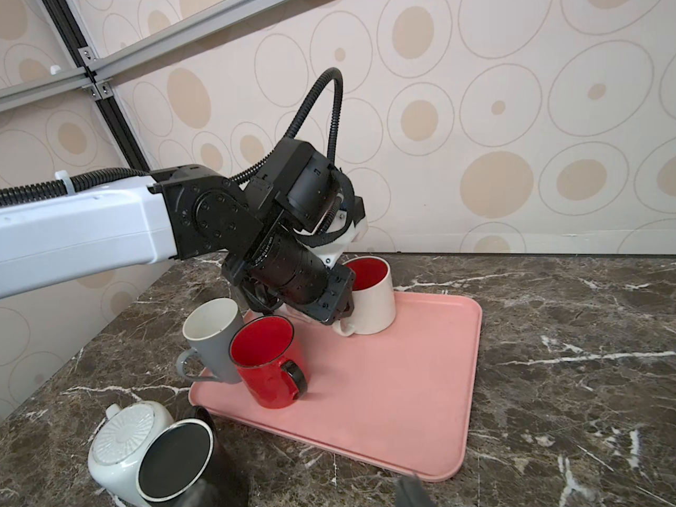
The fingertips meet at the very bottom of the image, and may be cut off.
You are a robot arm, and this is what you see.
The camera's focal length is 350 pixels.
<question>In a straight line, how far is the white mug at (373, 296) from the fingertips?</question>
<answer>Looks like 16.0 in.</answer>
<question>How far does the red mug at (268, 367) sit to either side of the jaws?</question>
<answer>1.7 in left to line up with the red mug at (268, 367).</answer>
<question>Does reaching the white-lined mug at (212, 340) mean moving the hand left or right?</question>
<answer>For the white-lined mug at (212, 340), it's left.</answer>
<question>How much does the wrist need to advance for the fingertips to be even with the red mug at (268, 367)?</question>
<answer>10.9 in or so.</answer>
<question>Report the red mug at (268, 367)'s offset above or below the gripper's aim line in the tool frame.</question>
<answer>The TCP, moving up or down in the gripper's frame to center on the red mug at (268, 367), needs to go 6.6 in down.</answer>
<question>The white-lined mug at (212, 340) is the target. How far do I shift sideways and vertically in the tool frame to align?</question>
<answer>The alignment correction needed for the white-lined mug at (212, 340) in the tool frame is 4.7 in left and 6.5 in down.</answer>
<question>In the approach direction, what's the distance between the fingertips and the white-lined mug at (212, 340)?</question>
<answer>12.9 in from the fingertips.</answer>
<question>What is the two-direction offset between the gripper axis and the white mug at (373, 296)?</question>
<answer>In the gripper's frame, pointing the fingers straight at the white mug at (373, 296) calls for a shift of 3.7 in right and 5.0 in down.</answer>
